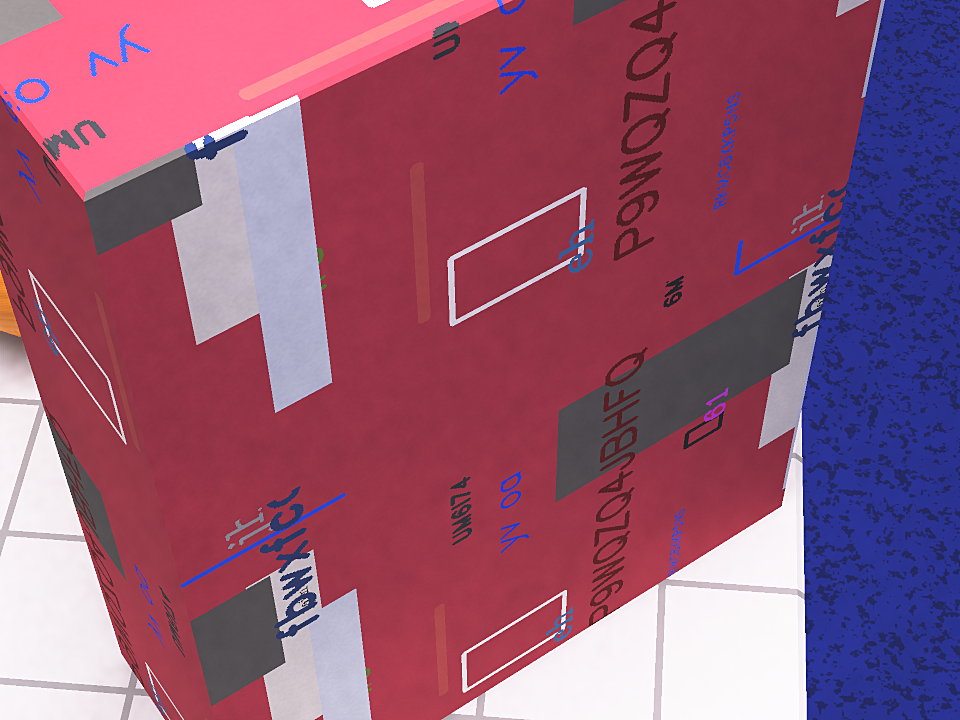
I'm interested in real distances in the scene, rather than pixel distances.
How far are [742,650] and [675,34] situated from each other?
0.596ft

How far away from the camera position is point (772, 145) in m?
0.347

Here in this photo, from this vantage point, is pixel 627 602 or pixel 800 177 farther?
pixel 627 602

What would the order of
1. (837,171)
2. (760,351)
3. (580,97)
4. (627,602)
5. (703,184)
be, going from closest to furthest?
(580,97), (703,184), (837,171), (760,351), (627,602)

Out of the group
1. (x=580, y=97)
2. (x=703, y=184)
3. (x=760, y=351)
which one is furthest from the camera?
(x=760, y=351)

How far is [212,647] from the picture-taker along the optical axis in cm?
34.6

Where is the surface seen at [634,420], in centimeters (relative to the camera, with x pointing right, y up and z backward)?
(3.2, -1.2, -38.6)

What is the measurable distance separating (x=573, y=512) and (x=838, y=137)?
0.320 feet

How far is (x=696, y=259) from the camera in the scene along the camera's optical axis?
358 millimetres

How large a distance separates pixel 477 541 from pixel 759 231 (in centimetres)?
8.4

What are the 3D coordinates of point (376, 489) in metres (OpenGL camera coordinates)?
(-0.019, -0.024, -0.344)

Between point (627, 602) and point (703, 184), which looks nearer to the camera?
point (703, 184)

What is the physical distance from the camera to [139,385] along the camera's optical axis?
28.3 centimetres

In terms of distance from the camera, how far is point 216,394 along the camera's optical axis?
11.67 inches

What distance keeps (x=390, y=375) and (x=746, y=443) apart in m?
0.130

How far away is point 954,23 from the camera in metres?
1.969

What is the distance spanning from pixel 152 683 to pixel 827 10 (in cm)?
20.8

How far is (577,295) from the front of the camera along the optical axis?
1.118 ft

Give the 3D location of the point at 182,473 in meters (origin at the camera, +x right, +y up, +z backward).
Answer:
(-0.048, -0.019, -0.305)

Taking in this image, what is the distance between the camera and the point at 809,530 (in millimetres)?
1571

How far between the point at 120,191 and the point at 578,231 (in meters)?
0.099

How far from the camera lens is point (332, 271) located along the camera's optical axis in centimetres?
29.3

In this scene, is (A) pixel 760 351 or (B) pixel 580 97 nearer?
(B) pixel 580 97
